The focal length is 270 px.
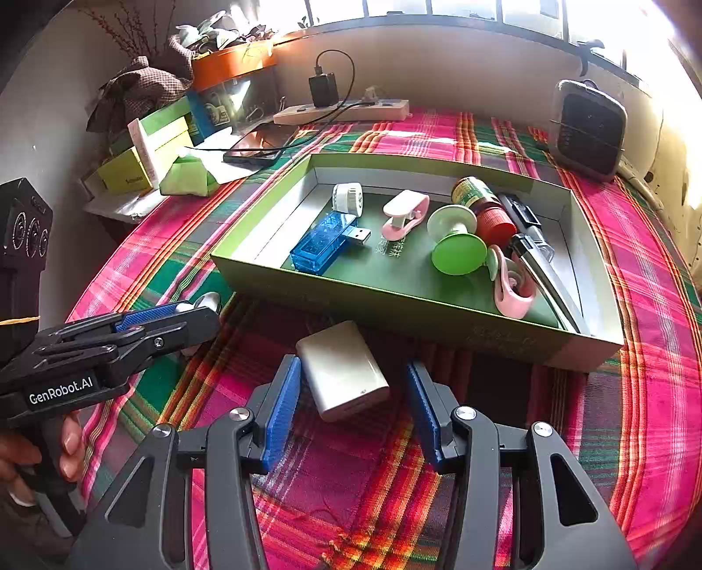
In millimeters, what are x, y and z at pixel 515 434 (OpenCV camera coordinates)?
(54, 45, 66)

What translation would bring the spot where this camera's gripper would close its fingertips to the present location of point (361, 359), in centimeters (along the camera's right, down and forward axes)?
(0.4, -0.8, -1.3)

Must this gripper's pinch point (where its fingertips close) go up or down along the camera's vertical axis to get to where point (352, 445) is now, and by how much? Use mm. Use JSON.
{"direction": "down", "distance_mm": 33}

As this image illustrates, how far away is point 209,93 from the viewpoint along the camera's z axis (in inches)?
16.84

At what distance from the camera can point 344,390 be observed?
0.352 feet

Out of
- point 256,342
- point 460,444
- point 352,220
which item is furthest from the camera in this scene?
point 352,220

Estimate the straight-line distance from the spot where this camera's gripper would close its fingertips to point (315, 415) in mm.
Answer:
29

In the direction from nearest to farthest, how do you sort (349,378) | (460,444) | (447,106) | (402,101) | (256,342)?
(460,444), (349,378), (256,342), (402,101), (447,106)

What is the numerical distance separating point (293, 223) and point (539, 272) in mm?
181

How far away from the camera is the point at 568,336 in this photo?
0.295ft

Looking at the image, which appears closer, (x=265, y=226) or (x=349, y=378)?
(x=349, y=378)

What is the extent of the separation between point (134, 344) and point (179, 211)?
0.263m

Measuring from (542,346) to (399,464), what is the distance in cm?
8.5

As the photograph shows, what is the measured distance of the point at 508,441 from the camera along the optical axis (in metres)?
0.065

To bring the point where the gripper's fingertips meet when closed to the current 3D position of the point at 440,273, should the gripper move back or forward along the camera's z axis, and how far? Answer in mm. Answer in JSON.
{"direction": "forward", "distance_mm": 32}

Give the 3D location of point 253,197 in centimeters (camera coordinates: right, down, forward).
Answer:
(-10.1, -10.3, 26.2)

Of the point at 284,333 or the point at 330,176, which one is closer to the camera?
the point at 284,333

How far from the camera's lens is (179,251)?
0.225 m

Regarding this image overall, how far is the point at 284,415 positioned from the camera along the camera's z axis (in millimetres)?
87

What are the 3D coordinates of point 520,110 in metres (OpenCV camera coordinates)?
(0.333, -0.358, 0.353)

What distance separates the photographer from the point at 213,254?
0.484 feet

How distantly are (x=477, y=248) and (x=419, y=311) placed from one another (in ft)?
0.192

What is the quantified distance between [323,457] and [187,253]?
21.4 cm

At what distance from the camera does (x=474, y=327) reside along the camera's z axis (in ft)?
0.362

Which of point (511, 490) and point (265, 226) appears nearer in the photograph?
point (511, 490)

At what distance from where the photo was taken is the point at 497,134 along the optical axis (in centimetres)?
32.2

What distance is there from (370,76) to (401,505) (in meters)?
0.661
